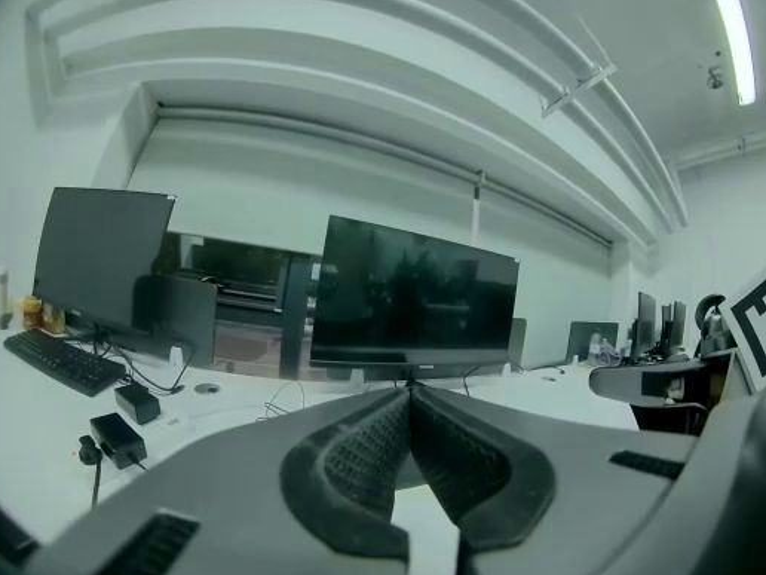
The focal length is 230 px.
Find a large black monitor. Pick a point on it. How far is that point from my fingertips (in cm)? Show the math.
Where the fingertips would meet: at (424, 382), depth ≈ 11.0 cm
Large black monitor: at (407, 299), depth ≈ 58.3 cm
Ahead = object depth − fingertip depth = 58.3 − 11.0 = 47.3 cm
Right of the fingertips ≈ -1.3 cm
Down from the fingertips ≈ 0.0 cm
Distance = √(ahead² + right² + down²) = √(47.3² + (-1.3)² + 0.0²) = 47.3 cm
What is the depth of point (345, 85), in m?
0.750
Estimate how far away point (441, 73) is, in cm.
79.6
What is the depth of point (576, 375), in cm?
91.6
